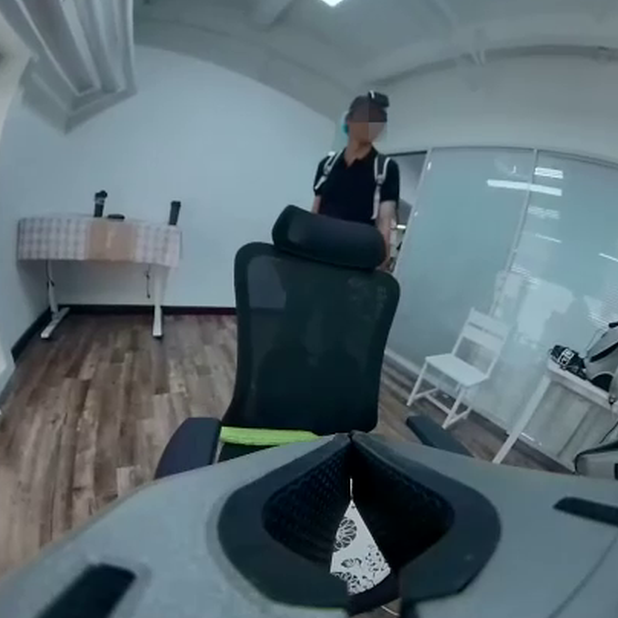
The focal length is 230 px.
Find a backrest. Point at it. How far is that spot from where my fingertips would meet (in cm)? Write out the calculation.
Where the fingertips would meet: pixel (357, 427), depth: about 11.0 cm
Backrest: pixel (312, 323), depth: about 65.5 cm
Ahead = object depth - fingertip depth = 65.5 - 11.0 = 54.5 cm
Right of the fingertips: about -9.1 cm
Down from the fingertips: about -4.6 cm
Straight-line distance = sqrt(ahead^2 + right^2 + down^2) = sqrt(54.5^2 + (-9.1)^2 + (-4.6)^2) = 55.4 cm
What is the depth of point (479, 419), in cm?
169.1
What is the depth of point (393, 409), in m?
1.621
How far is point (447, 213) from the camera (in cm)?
203.5
